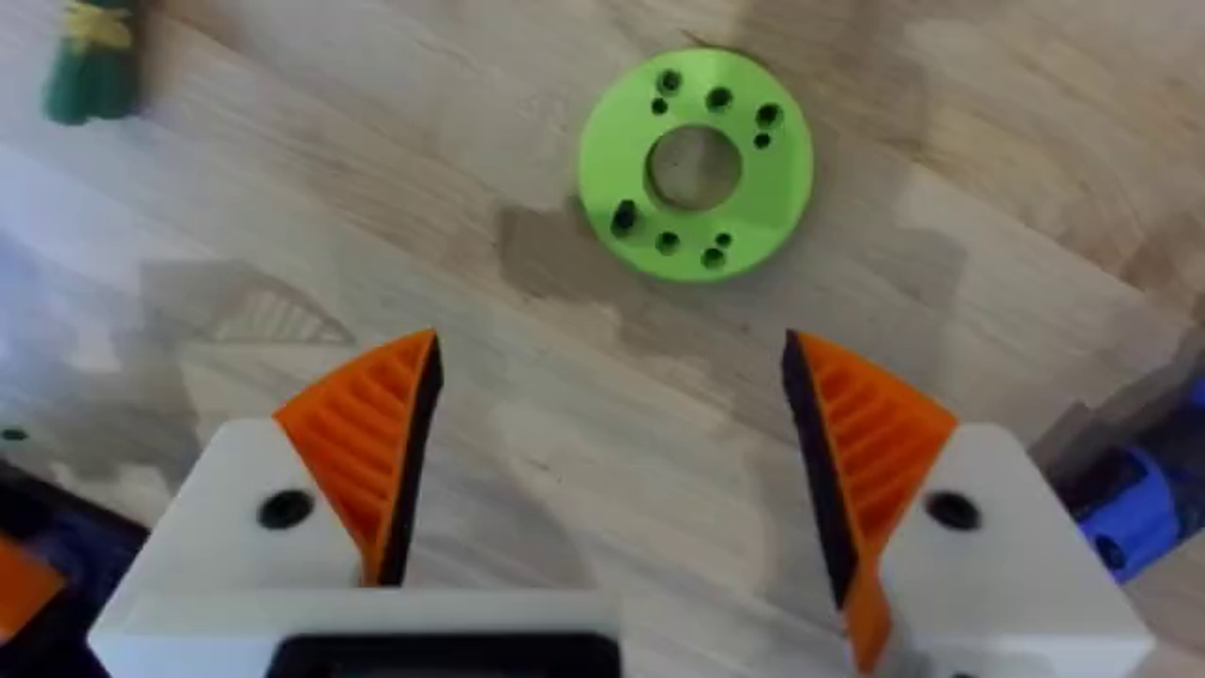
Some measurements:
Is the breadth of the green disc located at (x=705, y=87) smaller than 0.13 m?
yes
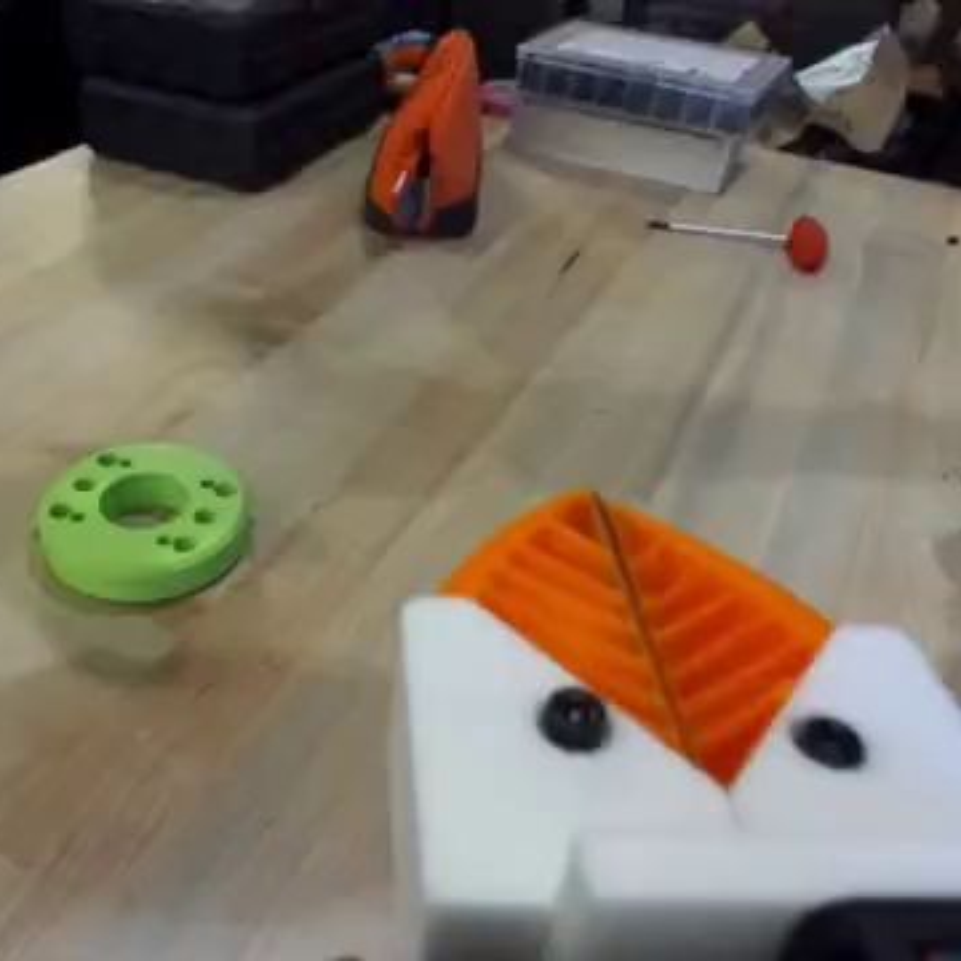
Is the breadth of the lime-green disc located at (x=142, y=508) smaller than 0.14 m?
yes
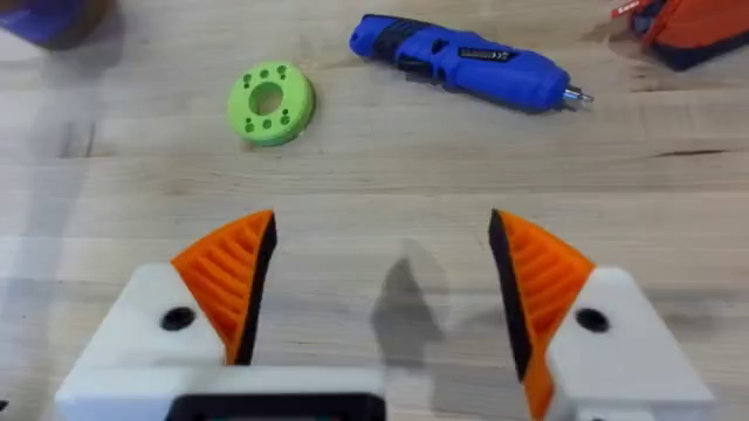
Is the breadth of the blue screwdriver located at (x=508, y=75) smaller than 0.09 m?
yes
